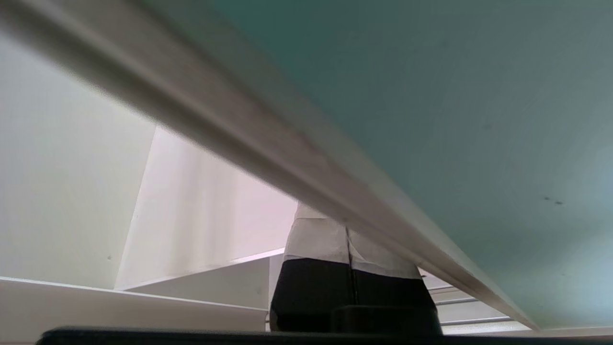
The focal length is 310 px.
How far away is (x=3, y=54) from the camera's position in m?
0.525

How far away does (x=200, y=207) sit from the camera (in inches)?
20.50

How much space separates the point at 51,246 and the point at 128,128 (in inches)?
11.66

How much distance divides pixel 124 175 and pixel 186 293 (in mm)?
299

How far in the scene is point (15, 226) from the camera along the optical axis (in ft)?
1.616

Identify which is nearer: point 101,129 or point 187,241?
point 187,241

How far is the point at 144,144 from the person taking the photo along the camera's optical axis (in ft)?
2.417

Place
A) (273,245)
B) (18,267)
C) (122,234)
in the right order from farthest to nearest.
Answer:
(122,234)
(18,267)
(273,245)

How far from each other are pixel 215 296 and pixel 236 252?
0.411m

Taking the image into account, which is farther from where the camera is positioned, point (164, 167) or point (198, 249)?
point (164, 167)

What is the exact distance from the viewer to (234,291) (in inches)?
32.12

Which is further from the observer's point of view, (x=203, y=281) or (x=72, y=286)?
(x=203, y=281)

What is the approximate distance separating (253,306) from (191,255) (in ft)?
1.448

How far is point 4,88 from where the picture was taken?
0.515 meters

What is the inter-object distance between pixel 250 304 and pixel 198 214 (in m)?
0.440

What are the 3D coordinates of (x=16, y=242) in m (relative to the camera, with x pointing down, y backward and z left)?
(0.112, -0.490, 0.473)

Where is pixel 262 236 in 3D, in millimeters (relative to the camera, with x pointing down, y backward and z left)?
(85, -410, 63)

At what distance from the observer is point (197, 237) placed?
49.2 cm

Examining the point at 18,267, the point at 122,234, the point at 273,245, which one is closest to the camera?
the point at 273,245

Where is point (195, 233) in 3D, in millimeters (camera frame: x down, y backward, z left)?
(99, -500, 185)

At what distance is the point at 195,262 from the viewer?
0.471 m

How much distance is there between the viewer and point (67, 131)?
1.966ft

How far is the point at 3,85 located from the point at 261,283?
2.354 feet
